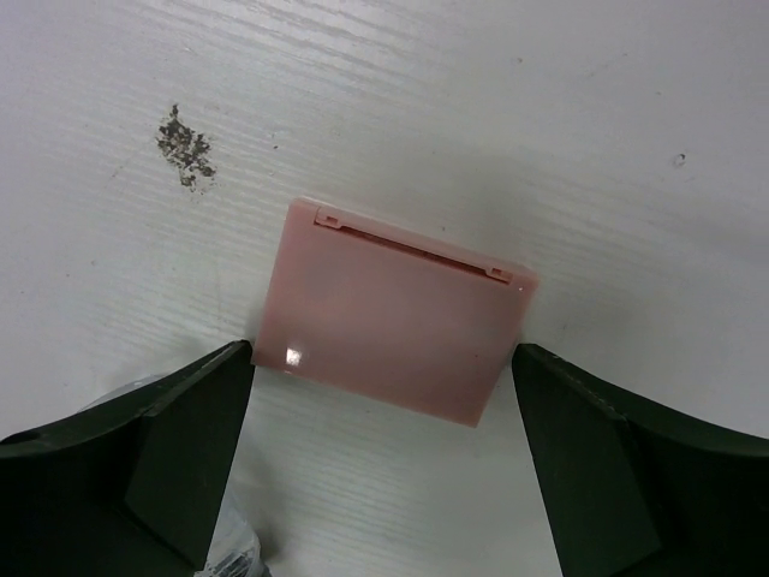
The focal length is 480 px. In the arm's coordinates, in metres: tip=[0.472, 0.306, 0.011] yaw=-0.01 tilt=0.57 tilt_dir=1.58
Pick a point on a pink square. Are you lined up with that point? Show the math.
Pink square: pixel (393, 315)
Spot straight below the gripper: (380, 352)
Error right in the image ≈ 0.004 m
Error up in the image ≈ 0.012 m
Image right, in the arm's axes = (cos(yaw), sin(yaw)) = (cos(-0.01), sin(-0.01)) = (1.000, -0.010)
Image up, in the arm's axes = (-sin(yaw), cos(yaw)) = (0.010, 1.000)
Move = error right × image right + error up × image up = 0.004 × (1.000, -0.010) + 0.012 × (0.010, 1.000) = (0.004, 0.012) m
Goal = tip + move = (0.472, 0.306) + (0.004, 0.012) = (0.476, 0.318) m
Distance to move = √(0.004² + 0.012²) = 0.013 m
Lined up (within 0.02 m)? 0.013 < 0.02, so yes
